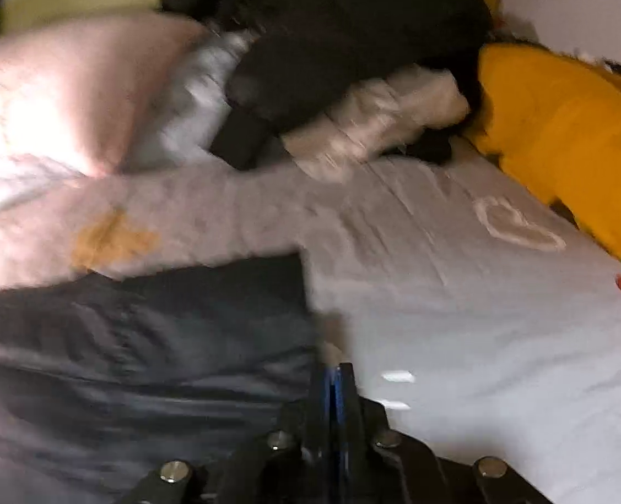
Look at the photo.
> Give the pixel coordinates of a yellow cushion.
(592, 155)
